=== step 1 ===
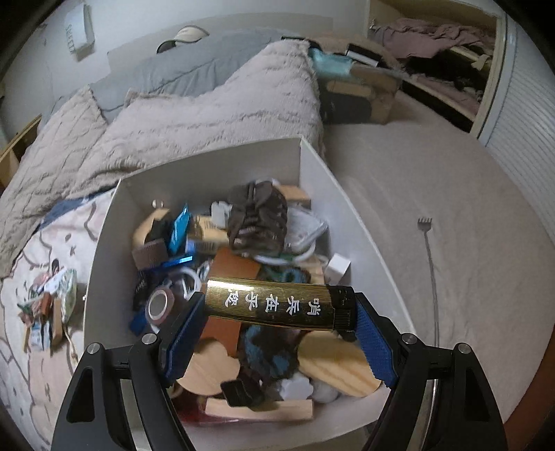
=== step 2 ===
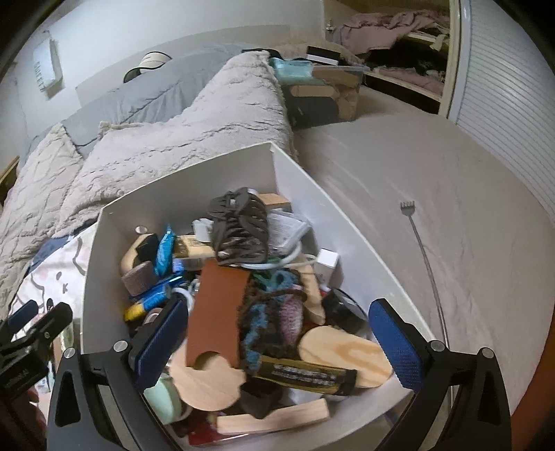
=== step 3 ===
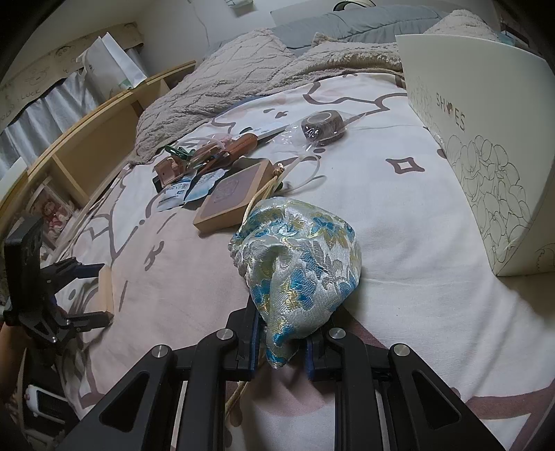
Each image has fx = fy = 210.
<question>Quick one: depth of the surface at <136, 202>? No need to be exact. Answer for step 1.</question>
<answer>266 mm</answer>
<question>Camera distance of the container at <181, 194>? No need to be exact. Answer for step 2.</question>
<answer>273 mm</answer>
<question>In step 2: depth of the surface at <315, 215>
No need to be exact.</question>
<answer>233 mm</answer>
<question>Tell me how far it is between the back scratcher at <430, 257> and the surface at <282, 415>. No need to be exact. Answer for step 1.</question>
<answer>311 mm</answer>
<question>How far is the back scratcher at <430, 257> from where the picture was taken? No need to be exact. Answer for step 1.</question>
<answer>286 mm</answer>
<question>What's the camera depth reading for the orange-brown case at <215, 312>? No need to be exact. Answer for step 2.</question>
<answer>175 mm</answer>
